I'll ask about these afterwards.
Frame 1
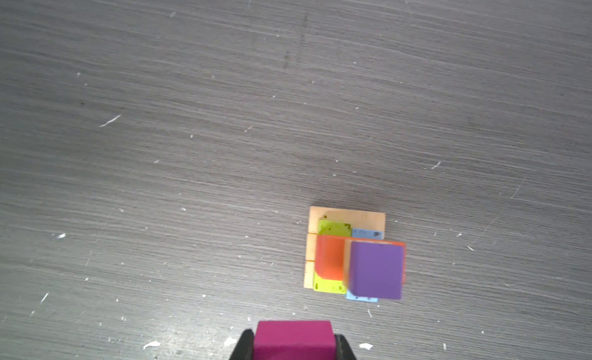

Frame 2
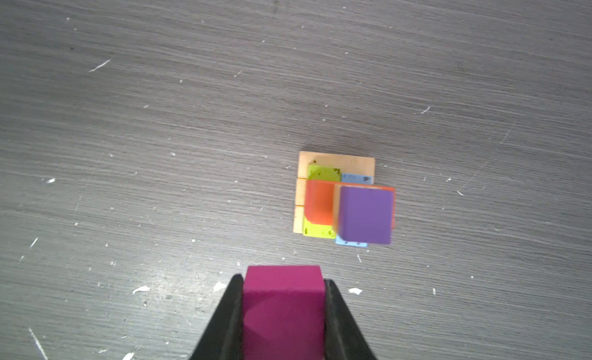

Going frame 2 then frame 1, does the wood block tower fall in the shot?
Yes

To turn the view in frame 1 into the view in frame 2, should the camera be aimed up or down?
Down

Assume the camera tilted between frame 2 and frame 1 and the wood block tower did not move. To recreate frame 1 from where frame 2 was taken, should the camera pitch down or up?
Up

